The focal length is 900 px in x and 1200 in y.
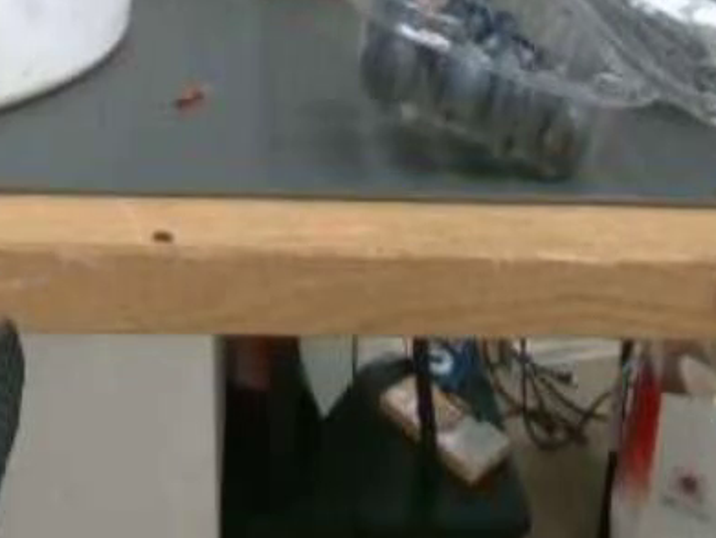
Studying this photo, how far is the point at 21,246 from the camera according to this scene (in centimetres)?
24.7

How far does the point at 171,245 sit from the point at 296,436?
1.08m

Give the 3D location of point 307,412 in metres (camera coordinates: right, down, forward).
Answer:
(-0.077, 0.160, 1.339)

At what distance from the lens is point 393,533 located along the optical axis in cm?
124.4

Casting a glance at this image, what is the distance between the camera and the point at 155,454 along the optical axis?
42.86 inches

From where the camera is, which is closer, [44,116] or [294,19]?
[44,116]

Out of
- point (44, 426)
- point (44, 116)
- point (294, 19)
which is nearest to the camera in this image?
point (44, 116)

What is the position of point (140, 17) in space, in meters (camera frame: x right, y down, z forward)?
(-0.100, -0.087, 0.402)

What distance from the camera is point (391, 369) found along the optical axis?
1414 mm

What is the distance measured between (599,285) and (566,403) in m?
1.36

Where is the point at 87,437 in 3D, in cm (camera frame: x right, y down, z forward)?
(-33.1, 15.4, 107.4)

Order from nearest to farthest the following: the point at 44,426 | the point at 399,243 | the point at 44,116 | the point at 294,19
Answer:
the point at 399,243 < the point at 44,116 < the point at 294,19 < the point at 44,426

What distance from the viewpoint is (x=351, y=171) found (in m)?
0.29

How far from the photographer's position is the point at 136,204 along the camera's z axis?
26.9 centimetres

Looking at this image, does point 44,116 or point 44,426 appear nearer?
point 44,116

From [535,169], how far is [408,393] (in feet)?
3.63

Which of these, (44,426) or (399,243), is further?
(44,426)

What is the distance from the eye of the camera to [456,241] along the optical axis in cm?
26.5

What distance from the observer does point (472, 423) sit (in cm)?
136.5

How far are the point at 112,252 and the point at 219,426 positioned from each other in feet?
2.87

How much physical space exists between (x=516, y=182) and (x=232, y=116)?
0.10 meters

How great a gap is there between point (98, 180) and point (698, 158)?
0.681 feet

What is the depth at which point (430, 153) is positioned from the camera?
310mm
